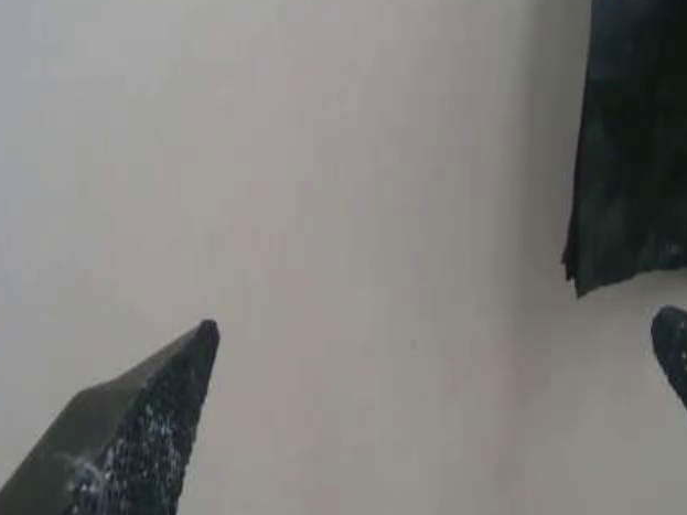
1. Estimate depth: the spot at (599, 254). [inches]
About 17 inches from the camera.
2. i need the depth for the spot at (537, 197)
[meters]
It's 0.48 meters away.
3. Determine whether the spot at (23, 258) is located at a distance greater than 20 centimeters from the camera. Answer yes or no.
Yes
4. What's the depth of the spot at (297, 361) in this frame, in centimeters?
Looks like 53 centimeters.
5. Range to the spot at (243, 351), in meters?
Estimated at 0.53 meters.
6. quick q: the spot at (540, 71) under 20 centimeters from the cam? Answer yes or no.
No
